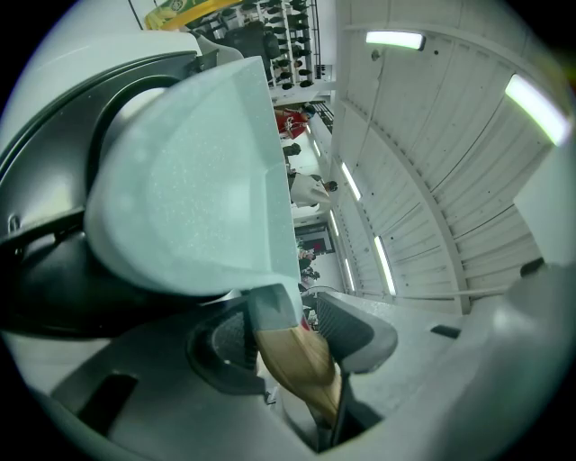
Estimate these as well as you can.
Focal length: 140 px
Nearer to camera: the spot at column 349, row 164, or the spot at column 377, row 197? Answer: the spot at column 377, row 197
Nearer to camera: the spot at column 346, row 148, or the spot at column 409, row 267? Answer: the spot at column 409, row 267
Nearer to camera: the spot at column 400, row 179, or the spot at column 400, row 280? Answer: the spot at column 400, row 179
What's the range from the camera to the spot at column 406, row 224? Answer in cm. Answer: 197 cm
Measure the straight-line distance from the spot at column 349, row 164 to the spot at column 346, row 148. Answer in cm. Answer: 51 cm
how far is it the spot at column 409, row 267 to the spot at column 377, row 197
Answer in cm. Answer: 163 cm
